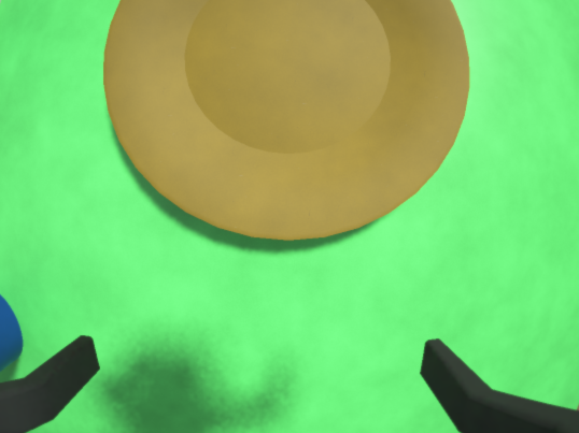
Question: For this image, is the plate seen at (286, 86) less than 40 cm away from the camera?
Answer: yep

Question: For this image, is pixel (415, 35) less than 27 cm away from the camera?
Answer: yep

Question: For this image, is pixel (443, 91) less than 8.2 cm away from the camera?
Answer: nope

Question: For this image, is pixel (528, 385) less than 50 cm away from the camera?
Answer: yep

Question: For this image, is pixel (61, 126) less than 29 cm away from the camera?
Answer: yep

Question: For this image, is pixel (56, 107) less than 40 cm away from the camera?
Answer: yep

